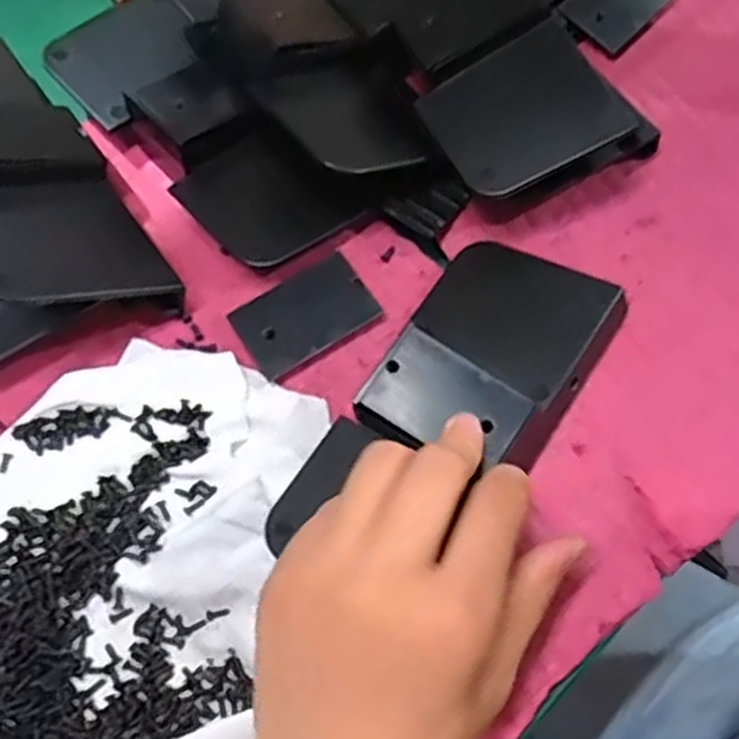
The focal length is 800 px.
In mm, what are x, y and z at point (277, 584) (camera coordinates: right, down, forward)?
(-27, 66, 248)

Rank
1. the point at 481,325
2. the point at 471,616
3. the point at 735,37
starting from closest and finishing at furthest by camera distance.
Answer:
the point at 471,616, the point at 481,325, the point at 735,37

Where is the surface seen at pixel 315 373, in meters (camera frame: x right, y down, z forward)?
(-0.020, 0.002, 0.339)

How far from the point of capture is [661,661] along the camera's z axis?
476mm

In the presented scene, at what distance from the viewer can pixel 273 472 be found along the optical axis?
0.322 meters

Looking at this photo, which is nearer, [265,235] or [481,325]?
[481,325]

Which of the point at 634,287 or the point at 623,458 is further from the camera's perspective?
the point at 634,287

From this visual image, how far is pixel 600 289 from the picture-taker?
326 millimetres

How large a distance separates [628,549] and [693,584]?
29.0 centimetres

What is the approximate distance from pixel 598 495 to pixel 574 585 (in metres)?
0.036

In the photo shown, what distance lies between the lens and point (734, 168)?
0.351 metres

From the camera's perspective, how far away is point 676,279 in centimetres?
33.8

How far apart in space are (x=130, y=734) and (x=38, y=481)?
103 millimetres

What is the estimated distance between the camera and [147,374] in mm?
344

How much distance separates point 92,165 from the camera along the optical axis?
360mm

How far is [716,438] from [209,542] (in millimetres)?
204

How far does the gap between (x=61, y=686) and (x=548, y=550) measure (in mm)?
179

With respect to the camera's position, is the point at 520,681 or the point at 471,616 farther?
the point at 520,681

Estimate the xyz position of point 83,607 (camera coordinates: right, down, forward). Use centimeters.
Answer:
(-10.3, 8.8, 31.1)

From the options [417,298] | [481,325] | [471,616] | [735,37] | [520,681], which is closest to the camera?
[471,616]

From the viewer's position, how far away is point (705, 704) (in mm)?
452

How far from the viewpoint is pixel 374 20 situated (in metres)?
0.357

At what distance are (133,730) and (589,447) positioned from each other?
19.6 cm
